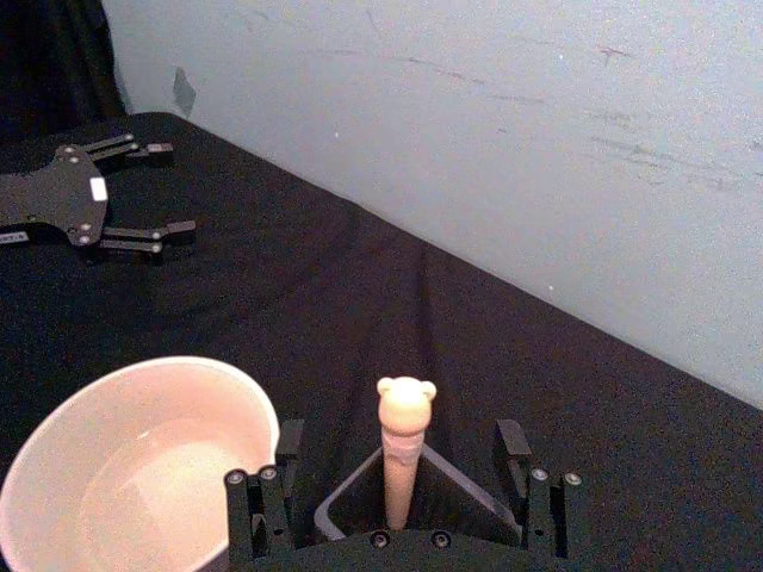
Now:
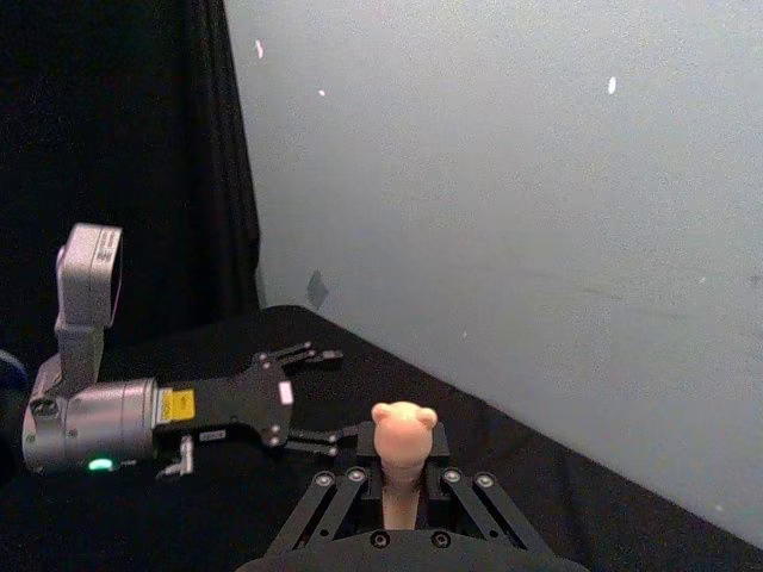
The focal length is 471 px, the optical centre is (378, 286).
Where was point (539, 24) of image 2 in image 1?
out of view
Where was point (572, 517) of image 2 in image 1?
[422, 304]
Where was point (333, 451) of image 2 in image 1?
[156, 247]
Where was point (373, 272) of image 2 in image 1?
[239, 64]
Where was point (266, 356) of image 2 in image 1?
[73, 150]
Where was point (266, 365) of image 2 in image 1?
[74, 159]
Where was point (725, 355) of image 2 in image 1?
[572, 141]
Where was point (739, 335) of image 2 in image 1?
[587, 118]
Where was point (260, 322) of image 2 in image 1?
[119, 129]
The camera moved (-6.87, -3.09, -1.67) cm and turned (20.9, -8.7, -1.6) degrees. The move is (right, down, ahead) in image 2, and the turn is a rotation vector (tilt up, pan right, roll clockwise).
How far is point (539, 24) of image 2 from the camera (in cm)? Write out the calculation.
In image 1: out of view, so can't triangulate
Depth by eye: about 42.4 cm
